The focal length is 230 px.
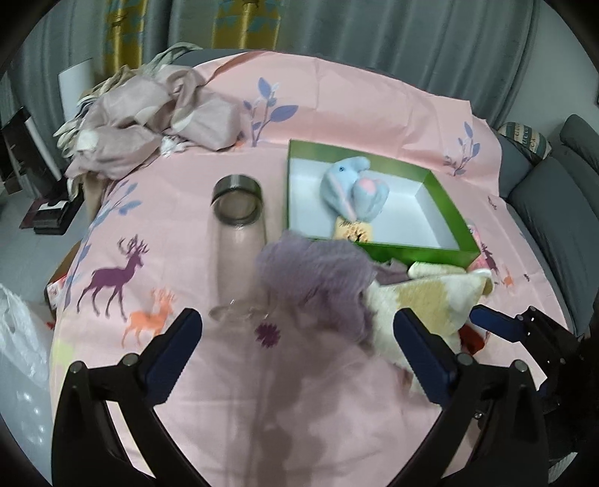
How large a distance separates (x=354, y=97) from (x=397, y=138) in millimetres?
161

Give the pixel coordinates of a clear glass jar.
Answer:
(238, 224)

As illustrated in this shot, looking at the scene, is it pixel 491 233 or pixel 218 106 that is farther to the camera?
pixel 491 233

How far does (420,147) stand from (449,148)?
102 millimetres

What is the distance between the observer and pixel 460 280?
20.7cm

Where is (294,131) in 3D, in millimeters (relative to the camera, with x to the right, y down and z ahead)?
(-14, -260, 482)

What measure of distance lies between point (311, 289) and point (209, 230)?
0.561ft

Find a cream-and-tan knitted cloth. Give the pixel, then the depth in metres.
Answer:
(423,300), 0.189 metres

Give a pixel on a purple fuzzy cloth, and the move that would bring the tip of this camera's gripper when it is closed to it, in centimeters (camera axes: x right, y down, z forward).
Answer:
(318, 277), offset (1.4, -1.1, 3.5)

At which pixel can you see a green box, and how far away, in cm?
[447, 209], 32.2 cm

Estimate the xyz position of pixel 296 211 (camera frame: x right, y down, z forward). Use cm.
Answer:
(-0.6, -4.8, 32.8)

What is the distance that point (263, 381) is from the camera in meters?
0.183

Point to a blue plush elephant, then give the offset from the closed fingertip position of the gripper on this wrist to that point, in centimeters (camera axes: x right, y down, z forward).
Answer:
[354, 191], offset (6.9, -10.4, 15.3)

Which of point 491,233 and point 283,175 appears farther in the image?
point 491,233

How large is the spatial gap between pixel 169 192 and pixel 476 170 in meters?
0.830

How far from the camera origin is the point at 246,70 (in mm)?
383

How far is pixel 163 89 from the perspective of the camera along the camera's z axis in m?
0.275

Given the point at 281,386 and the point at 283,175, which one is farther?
the point at 283,175

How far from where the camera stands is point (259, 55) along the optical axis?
381mm

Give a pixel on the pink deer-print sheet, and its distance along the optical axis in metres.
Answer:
(262, 375), 0.187 metres

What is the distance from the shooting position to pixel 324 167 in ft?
1.207

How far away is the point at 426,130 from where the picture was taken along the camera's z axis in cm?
50.6

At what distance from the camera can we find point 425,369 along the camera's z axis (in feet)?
0.233
